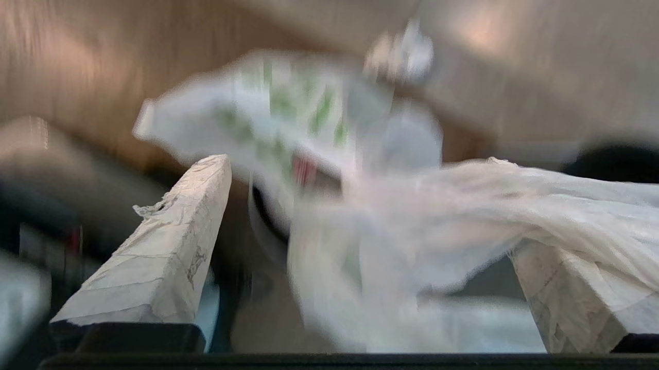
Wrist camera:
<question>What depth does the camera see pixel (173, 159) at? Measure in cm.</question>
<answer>roughly 69.3 cm</answer>
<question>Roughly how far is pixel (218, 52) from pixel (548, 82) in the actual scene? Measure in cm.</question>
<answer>roughly 72.6 cm</answer>
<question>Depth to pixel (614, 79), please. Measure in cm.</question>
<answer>roughly 73.8 cm</answer>
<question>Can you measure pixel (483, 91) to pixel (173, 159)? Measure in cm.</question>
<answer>roughly 68.1 cm</answer>
